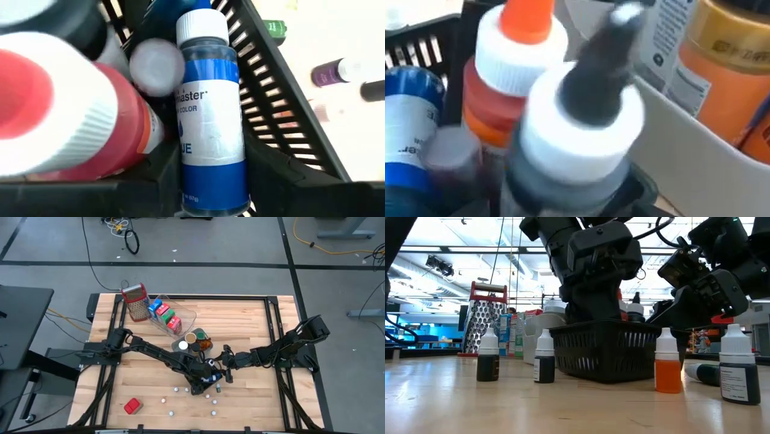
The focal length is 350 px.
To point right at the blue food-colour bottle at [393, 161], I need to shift 6.0 centimeters to the left and 1.0 centimeters up.
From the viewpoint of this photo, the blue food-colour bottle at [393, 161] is 12.2 centimeters away.
